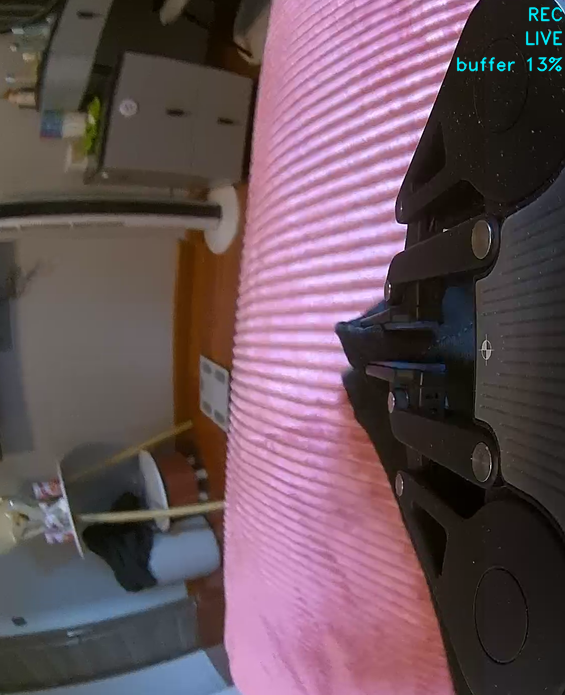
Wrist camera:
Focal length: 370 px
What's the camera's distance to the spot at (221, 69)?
1.064 metres.
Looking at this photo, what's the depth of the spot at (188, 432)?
1.895 metres.
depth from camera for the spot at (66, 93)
0.921 metres.
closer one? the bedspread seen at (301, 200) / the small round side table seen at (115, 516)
The bedspread.
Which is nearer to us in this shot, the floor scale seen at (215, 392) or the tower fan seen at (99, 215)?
The tower fan.
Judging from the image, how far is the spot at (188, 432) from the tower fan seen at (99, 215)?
1.184 metres.
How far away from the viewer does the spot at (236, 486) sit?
0.406 metres.
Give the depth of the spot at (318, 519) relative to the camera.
0.299 metres.
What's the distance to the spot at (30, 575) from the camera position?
1.497 metres.
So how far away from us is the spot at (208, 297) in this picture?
1.627 metres.
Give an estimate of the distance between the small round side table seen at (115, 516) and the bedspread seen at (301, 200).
1.593 metres.
